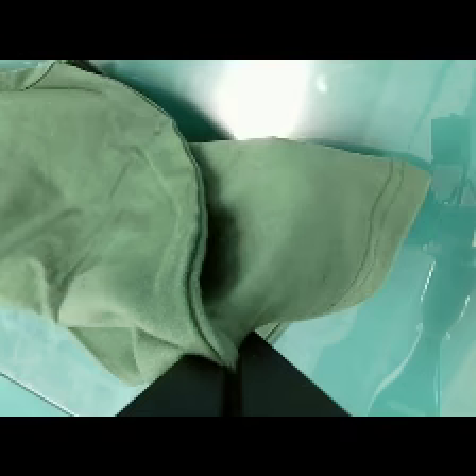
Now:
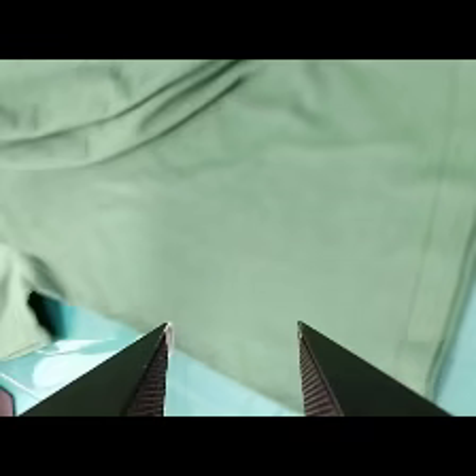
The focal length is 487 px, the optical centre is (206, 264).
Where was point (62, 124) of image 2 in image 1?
out of view
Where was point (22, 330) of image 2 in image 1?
out of view
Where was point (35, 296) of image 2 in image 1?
out of view
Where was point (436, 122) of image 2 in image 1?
out of view
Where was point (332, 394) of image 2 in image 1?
on the gripper
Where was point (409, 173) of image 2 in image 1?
out of view
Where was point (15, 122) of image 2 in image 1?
out of view
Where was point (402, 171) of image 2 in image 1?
out of view
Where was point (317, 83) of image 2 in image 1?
out of view
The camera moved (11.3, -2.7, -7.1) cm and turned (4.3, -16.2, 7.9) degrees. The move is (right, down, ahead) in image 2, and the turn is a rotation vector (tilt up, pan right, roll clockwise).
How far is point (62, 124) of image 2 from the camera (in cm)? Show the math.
In image 1: out of view, so can't triangulate
Depth by eye ≈ 49.5 cm
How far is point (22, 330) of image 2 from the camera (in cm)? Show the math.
In image 1: out of view, so can't triangulate
Depth by eye ≈ 63.8 cm
